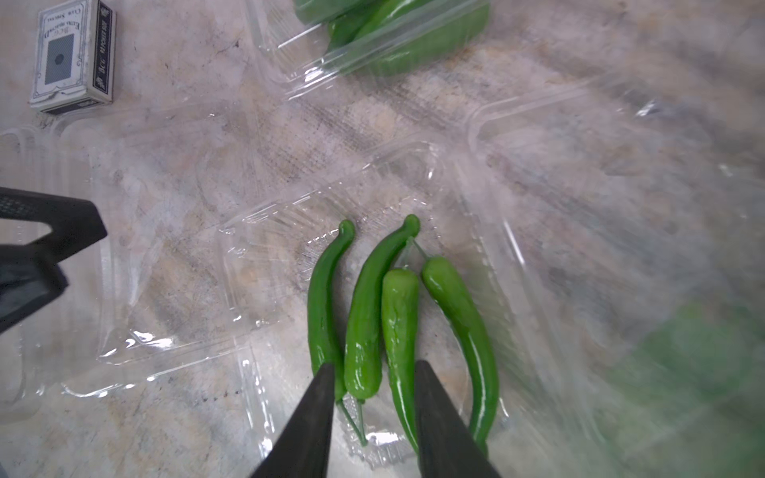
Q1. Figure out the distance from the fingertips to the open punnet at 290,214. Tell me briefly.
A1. About 13.2 cm straight-line.

